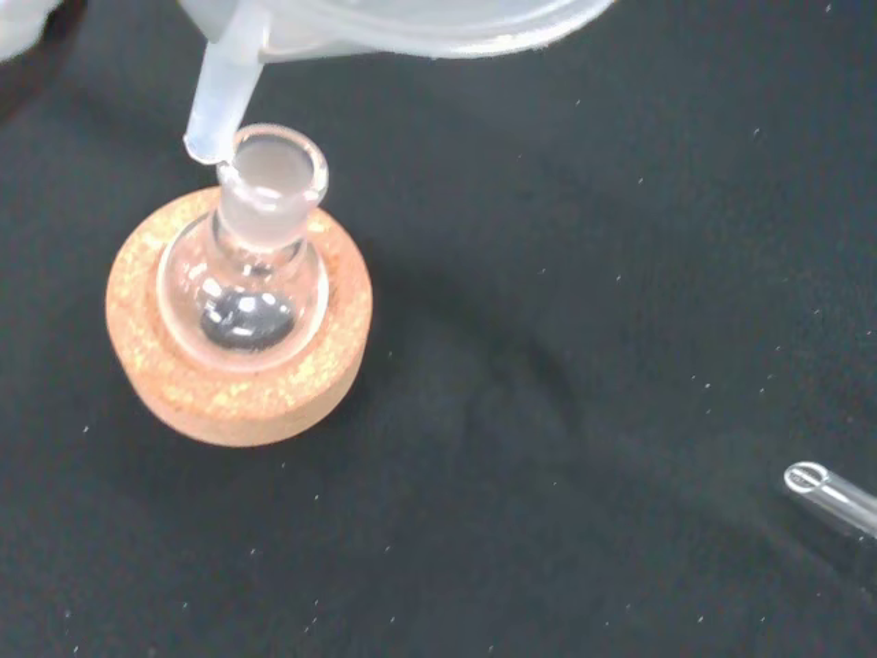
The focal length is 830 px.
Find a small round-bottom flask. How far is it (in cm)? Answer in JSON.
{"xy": [241, 273], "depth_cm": 23.5}
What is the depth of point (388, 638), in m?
0.251
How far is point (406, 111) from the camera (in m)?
0.326
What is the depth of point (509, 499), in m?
0.274
